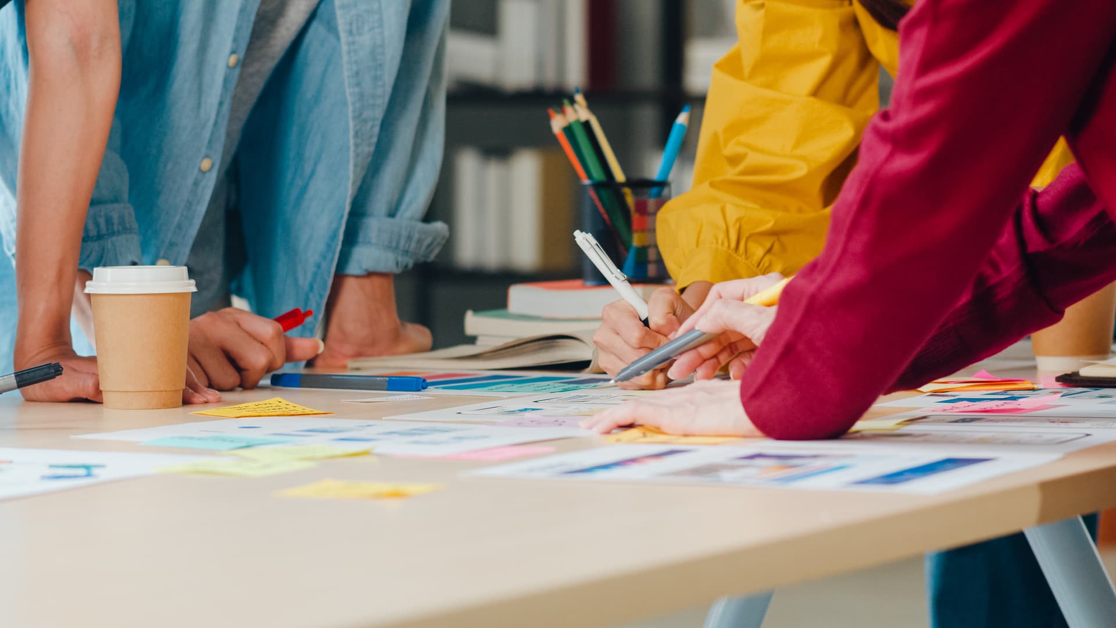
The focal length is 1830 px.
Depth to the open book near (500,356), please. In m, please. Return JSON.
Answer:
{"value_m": 1.793}
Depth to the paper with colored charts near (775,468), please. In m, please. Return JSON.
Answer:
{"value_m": 1.033}
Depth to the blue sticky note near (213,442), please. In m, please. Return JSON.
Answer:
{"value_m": 1.192}
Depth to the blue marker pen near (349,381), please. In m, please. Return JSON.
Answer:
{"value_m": 1.593}
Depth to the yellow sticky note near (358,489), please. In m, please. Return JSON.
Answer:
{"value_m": 1.000}
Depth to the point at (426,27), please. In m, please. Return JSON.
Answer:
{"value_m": 2.044}
